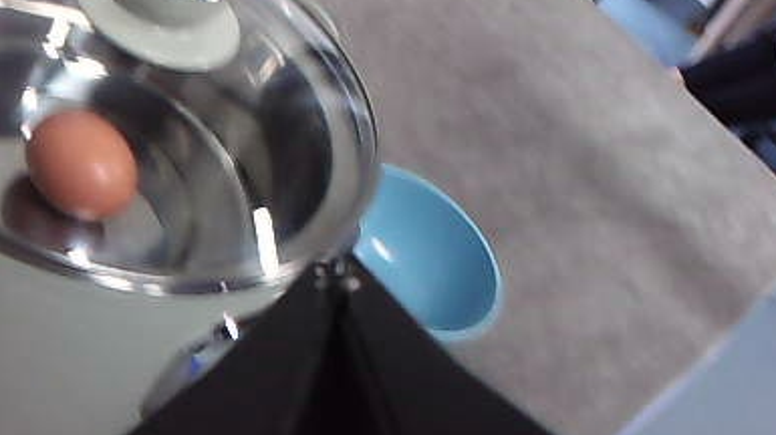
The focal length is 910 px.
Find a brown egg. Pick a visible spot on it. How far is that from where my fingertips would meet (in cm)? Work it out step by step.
Where the fingertips would meet: at (334, 284), depth ≈ 13.3 cm
Brown egg: at (81, 160), depth ≈ 40.3 cm
Forward = object depth − fingertip depth = 40.3 − 13.3 = 27.0 cm
Right of the fingertips ≈ -11.1 cm
Down from the fingertips ≈ 0.0 cm
Total distance = √(forward² + right² + down²) = √(27.0² + (-11.1)² + 0.0²) = 29.2 cm
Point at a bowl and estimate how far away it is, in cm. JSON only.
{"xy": [422, 244], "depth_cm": 56.1}
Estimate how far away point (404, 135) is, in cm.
68.9
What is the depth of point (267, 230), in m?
0.445
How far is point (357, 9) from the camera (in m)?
0.796
